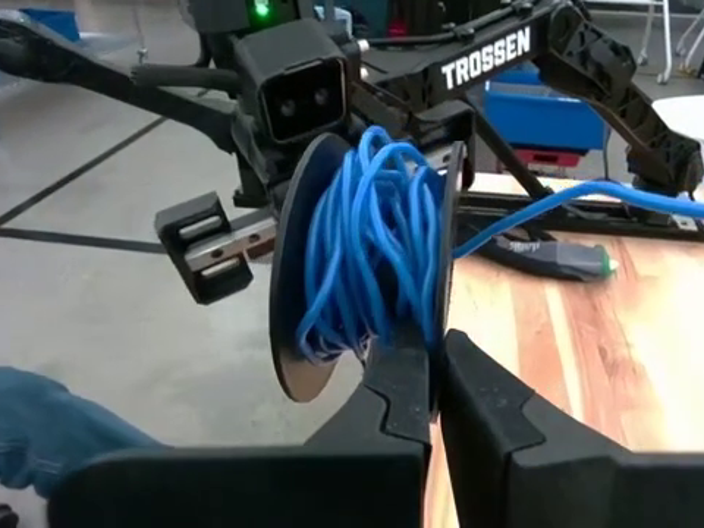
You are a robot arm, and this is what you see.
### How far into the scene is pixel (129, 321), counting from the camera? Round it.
Around 1.73 meters.

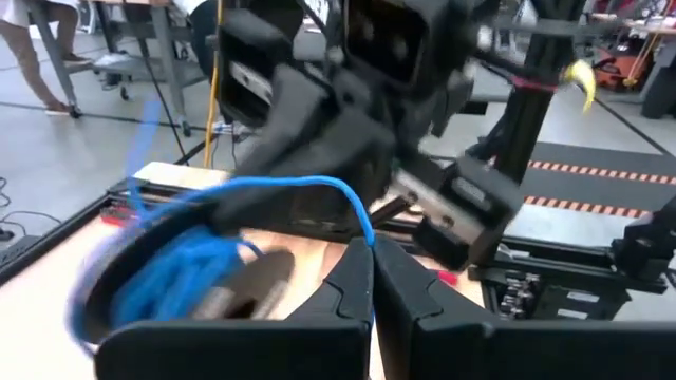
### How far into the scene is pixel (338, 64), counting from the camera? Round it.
Around 0.18 meters.

